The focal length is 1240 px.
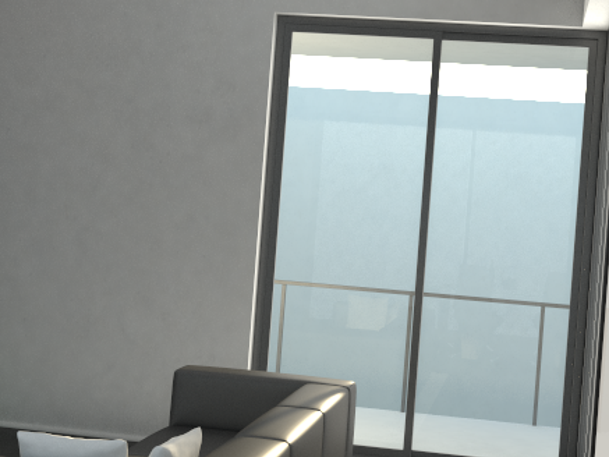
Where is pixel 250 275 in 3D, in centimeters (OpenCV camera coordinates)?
(-33, 28, 758)

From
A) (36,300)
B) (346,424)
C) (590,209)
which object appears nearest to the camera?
(346,424)

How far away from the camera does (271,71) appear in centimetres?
757

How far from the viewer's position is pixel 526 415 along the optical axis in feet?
24.3

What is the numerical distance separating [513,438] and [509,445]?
49 mm

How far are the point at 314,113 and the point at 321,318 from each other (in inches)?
49.6

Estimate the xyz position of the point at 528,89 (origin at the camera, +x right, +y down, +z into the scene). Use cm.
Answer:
(135, -83, 739)

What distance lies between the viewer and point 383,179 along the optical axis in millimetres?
7525

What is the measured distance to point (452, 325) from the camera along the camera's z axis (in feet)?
24.6

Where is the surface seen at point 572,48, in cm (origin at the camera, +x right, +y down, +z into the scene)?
(160, -108, 734)

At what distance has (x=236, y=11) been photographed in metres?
7.58

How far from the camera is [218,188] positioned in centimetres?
761

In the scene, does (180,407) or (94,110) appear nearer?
(180,407)

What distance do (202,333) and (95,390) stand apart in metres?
0.78

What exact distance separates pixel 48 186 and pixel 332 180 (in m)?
1.80

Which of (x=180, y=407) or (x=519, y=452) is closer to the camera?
(x=180, y=407)

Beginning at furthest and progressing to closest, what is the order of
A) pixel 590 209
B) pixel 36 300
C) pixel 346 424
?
pixel 36 300, pixel 590 209, pixel 346 424

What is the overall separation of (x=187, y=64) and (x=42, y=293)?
5.60 feet

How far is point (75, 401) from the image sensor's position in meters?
7.79

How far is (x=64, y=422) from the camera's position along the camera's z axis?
25.6 ft

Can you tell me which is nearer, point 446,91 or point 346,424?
point 346,424

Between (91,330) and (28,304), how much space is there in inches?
17.5

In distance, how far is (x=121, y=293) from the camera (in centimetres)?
773
